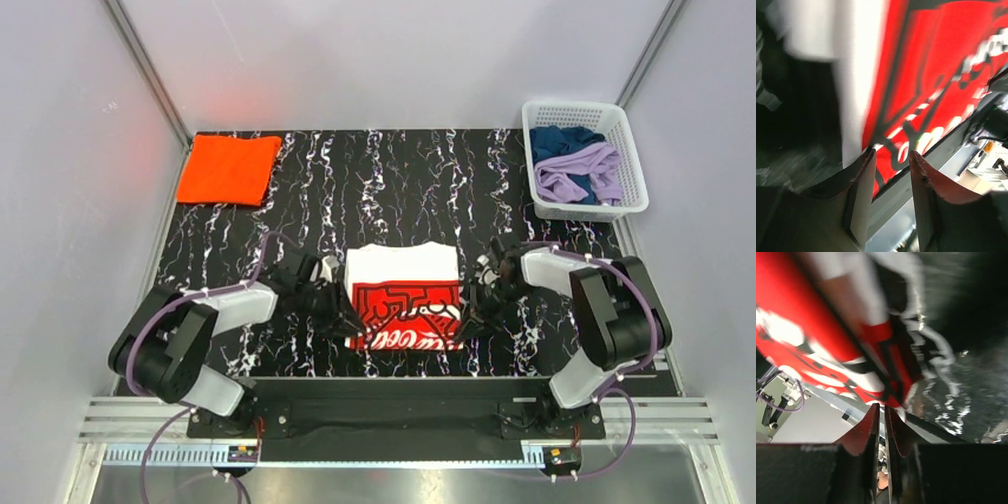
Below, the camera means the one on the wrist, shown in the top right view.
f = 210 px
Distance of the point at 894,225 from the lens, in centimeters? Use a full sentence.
Relative to the camera, the point at 894,225 sits at a depth of 44.1 cm.
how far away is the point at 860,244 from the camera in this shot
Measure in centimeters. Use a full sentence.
The depth of the point at 860,244 is 10.5 cm.
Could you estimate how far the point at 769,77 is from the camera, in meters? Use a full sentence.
From the viewpoint of this photo, the point at 769,77 is 0.085 m away.
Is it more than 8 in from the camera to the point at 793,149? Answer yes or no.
No.
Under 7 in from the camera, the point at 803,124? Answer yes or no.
Yes.
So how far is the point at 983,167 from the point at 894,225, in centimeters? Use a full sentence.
The point at 983,167 and the point at 894,225 sit about 122.8 cm from each other.
